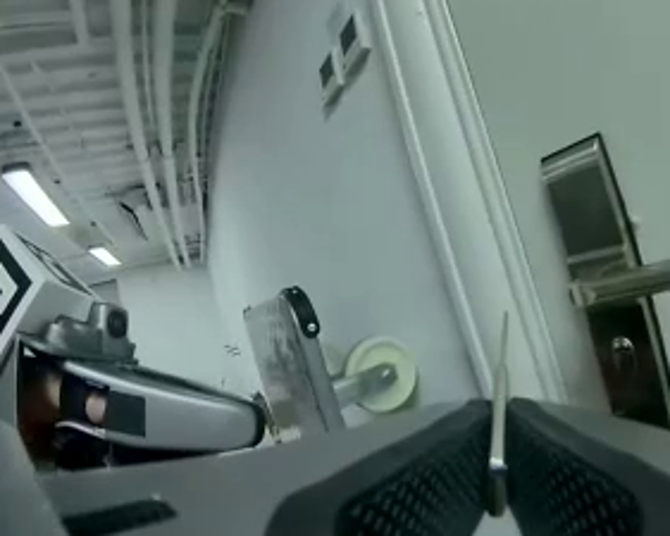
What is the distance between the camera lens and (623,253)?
0.23 meters

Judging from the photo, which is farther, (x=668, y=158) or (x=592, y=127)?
(x=592, y=127)

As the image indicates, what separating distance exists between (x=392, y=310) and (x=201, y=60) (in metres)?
1.53

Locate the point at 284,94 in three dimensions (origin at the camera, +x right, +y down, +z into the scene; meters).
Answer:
(-0.162, -0.466, 0.983)

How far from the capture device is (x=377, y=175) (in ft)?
1.94

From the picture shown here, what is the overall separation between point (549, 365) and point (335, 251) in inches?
22.35

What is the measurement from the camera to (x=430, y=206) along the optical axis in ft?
1.43

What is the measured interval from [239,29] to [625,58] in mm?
1712

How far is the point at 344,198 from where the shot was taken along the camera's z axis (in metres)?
0.74

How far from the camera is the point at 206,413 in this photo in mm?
188

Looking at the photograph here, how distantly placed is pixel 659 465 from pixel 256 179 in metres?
1.53

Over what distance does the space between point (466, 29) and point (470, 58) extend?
0.125 ft

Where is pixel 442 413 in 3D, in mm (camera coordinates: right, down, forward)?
(29, 44, 101)

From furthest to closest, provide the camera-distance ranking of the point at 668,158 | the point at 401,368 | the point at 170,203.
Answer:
the point at 170,203 → the point at 401,368 → the point at 668,158

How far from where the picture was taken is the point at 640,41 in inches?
6.89

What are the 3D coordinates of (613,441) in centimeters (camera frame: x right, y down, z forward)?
(5.5, 4.1, 5.9)

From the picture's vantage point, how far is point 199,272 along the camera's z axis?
5.48 metres

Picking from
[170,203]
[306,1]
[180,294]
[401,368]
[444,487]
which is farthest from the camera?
[180,294]

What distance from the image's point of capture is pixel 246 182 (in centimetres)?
168.1

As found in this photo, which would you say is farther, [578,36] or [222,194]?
[222,194]

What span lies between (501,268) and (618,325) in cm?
15.0

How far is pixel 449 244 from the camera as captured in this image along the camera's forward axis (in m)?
0.42

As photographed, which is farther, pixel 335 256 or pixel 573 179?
pixel 335 256
